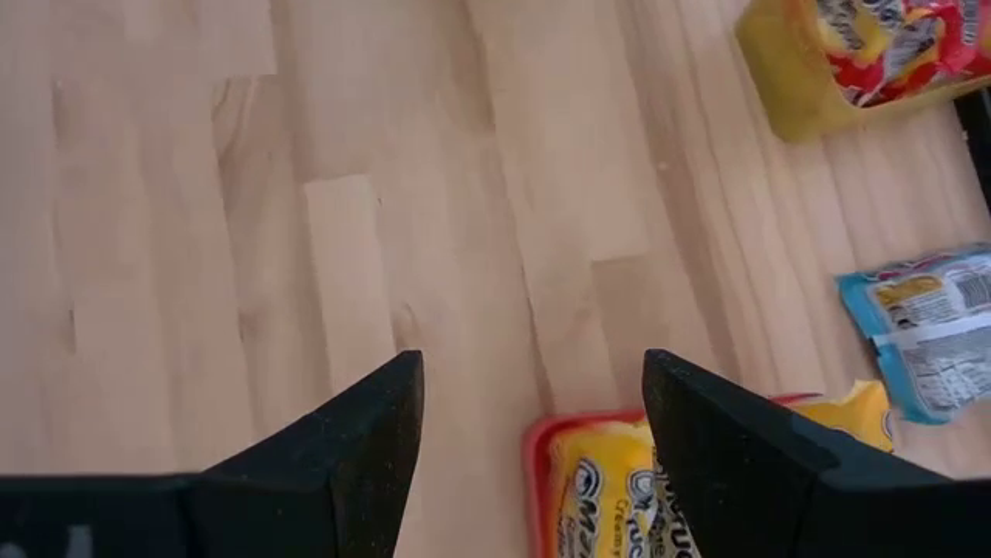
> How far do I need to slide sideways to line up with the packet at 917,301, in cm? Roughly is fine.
right 28 centimeters
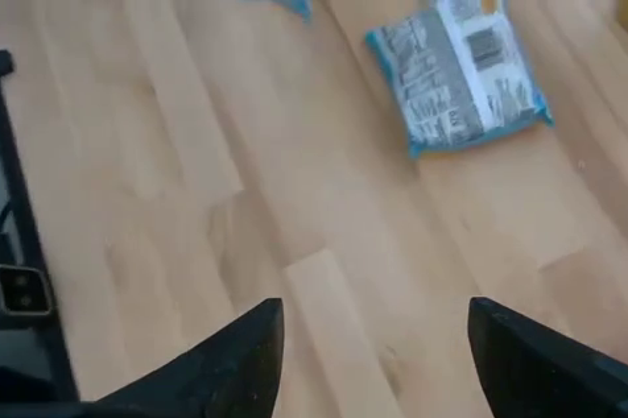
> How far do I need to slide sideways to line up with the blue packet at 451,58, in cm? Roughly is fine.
right 7 centimeters
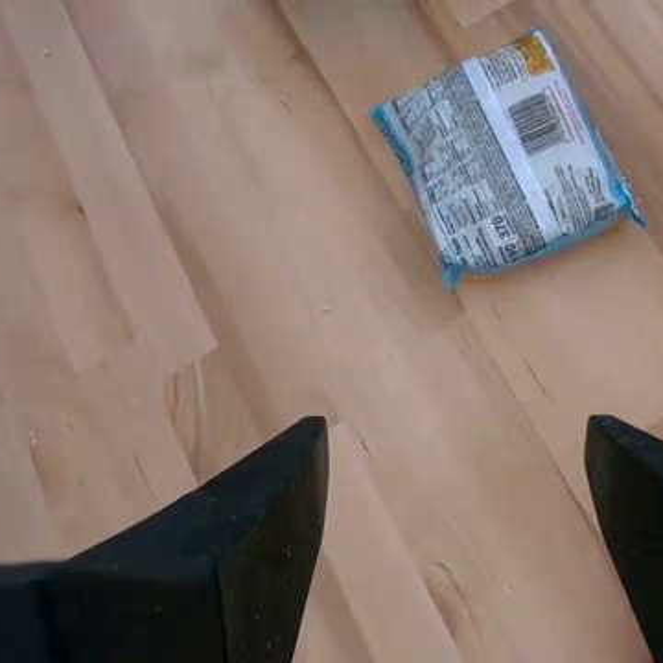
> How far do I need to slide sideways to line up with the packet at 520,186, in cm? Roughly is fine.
right 5 centimeters
